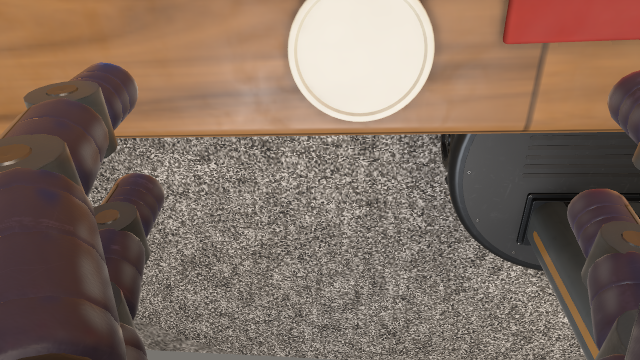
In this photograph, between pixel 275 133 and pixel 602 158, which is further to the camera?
pixel 602 158

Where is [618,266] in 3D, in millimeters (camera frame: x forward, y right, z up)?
(119, 85, -25)

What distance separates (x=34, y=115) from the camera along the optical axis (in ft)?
0.334

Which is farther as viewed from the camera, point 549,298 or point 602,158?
point 549,298

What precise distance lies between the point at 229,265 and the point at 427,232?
27.32 inches

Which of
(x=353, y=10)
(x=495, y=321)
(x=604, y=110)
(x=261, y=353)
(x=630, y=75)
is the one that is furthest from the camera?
(x=261, y=353)

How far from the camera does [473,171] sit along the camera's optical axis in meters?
0.897

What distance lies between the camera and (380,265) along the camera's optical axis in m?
1.416

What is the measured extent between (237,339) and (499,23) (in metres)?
1.676

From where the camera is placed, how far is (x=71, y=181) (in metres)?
0.084

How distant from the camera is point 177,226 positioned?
141.4 cm

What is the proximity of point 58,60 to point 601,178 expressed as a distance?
38.06 inches

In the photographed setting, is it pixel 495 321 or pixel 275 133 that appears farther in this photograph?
pixel 495 321

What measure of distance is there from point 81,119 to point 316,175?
114.5cm

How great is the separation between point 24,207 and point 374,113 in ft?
0.902

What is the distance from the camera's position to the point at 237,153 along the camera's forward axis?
1238 mm

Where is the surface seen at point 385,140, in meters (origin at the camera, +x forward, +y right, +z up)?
(1.167, 0.182, 0.110)

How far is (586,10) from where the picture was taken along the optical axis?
0.878 feet

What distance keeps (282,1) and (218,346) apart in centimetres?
171.6

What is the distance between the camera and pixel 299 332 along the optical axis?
164.6 cm

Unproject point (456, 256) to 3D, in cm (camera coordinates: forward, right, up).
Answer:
(136.2, 44.3, -24.8)

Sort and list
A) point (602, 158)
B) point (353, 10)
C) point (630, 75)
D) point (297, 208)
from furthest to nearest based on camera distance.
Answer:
point (297, 208)
point (602, 158)
point (353, 10)
point (630, 75)

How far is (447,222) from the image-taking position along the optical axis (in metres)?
1.294
